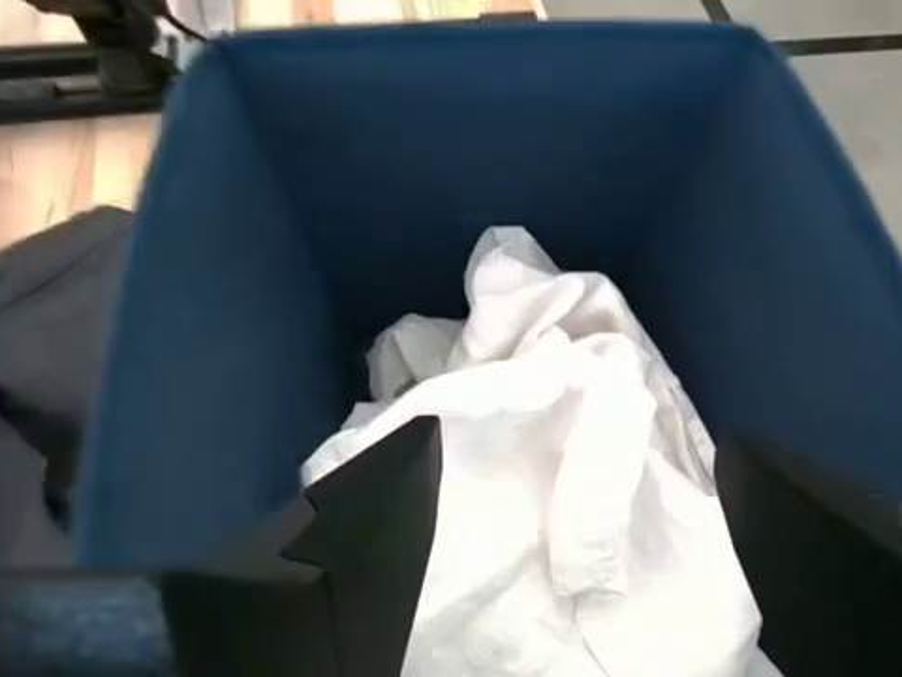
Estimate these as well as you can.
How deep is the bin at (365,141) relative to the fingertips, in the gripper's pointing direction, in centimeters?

22.5cm.

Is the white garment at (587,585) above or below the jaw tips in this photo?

Below.

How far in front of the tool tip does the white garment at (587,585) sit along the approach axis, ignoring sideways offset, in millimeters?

113mm.

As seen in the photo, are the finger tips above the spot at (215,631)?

Yes.

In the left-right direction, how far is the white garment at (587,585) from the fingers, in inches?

0.6in right.

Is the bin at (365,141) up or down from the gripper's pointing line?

Up.

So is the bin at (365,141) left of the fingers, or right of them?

Left.

